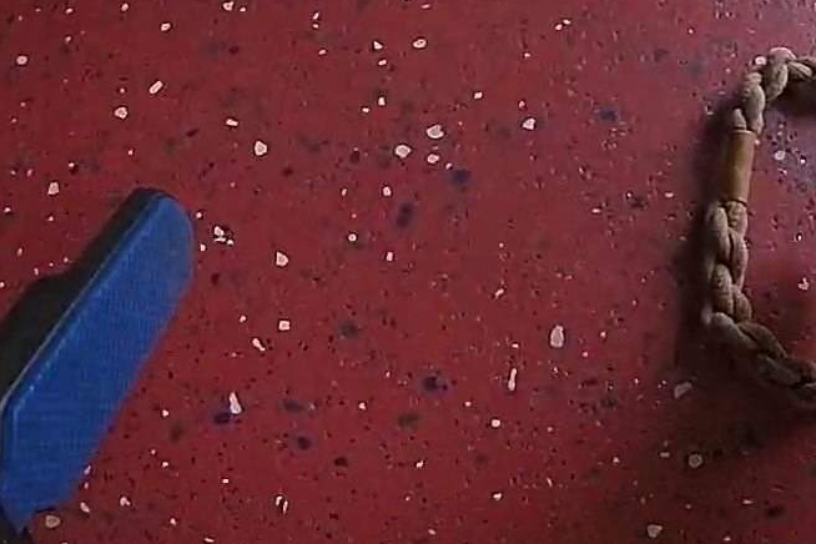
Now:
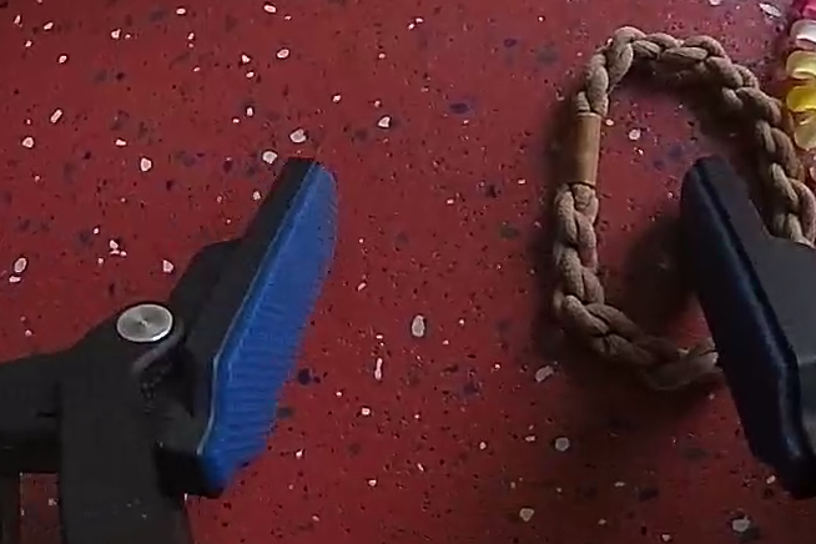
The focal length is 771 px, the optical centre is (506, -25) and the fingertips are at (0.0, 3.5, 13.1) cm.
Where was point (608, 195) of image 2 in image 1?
[755, 214]
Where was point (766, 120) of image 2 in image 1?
out of view
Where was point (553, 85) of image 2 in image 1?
[702, 99]
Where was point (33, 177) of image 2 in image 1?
[126, 150]
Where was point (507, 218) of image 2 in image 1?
[653, 231]
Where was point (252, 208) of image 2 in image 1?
[381, 205]
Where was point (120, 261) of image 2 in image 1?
[226, 250]
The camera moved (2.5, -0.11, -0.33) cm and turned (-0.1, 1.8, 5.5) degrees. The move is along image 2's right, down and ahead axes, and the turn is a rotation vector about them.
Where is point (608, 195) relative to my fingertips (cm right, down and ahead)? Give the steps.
Same point in image 1: (755, 214)
Lens distortion: too large to triangulate
Depth by eye ≈ 12.8 cm
Right of the camera = (x - centre x) · depth / focal length = (608 - 506) · 12.8 / 771 = 1.7 cm
Down from the camera = (y - centre y) · depth / focal length = (195 - (-25)) · 12.8 / 771 = 3.7 cm
Offset = (right, down, depth) - fingertips = (1.7, 3.7, 12.8) - (0.0, 3.5, 13.1) = (1.7, 0.2, -0.3) cm
Would closing now pinch that exact spot? yes
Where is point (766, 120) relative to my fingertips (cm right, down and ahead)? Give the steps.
Same point in image 1: out of view, so can't triangulate
Depth by eye ≈ 12.6 cm
Right of the camera ≈ 4.5 cm
Down from the camera ≈ 2.5 cm
Offset = (right, down, depth) - fingertips = (4.5, 2.5, 12.6) - (0.0, 3.5, 13.1) = (4.5, -1.0, -0.5) cm
Would closing now pinch that exact spot? maybe
